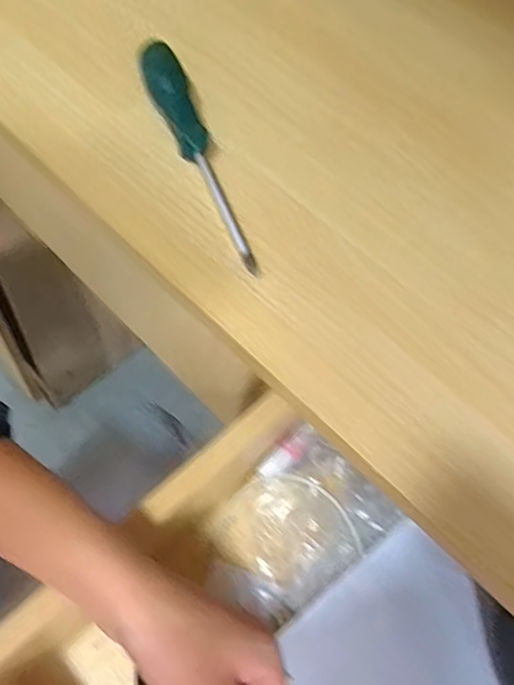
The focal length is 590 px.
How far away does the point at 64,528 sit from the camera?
269 millimetres

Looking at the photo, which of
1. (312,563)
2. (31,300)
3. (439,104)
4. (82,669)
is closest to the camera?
(82,669)

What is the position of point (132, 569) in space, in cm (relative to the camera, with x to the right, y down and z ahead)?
(-6.2, 11.2, 27.7)

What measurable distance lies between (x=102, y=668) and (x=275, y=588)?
12.7 centimetres

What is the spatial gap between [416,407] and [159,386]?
85.8 centimetres

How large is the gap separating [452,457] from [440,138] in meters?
0.244

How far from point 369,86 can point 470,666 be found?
0.418 m

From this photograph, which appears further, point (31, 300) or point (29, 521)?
point (31, 300)

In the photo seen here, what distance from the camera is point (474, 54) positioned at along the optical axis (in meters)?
0.495

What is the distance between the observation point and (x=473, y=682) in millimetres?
371

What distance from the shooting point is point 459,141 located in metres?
0.448

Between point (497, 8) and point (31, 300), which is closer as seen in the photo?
point (497, 8)

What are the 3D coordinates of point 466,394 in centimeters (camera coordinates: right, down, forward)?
(11.5, 3.0, 33.7)

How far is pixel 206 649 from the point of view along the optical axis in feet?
0.903

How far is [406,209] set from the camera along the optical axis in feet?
1.314

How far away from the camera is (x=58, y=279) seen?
794mm

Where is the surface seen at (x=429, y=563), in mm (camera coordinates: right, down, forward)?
(113, 148, 394)

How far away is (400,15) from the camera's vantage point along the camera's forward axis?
518mm

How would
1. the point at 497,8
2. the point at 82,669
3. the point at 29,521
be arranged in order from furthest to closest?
the point at 497,8, the point at 82,669, the point at 29,521

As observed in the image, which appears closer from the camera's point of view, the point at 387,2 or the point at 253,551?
the point at 253,551

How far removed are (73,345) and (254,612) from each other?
2.158ft

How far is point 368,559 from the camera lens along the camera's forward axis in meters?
0.396

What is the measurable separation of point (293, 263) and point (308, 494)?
16.7cm
